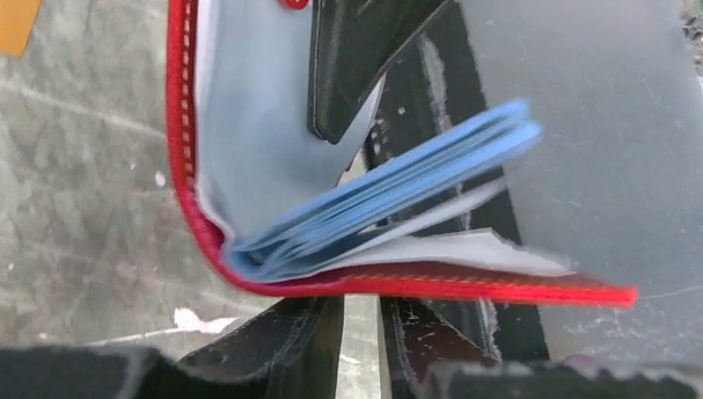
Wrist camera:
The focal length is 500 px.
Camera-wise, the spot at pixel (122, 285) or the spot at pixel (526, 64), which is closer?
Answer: spot at pixel (122, 285)
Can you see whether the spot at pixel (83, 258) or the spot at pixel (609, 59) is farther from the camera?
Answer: spot at pixel (609, 59)
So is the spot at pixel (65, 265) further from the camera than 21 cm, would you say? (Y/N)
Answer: Y
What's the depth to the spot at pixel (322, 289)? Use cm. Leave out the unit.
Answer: 10
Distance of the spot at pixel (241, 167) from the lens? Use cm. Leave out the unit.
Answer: 12
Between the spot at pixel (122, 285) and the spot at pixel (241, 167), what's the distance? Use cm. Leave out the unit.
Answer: 18
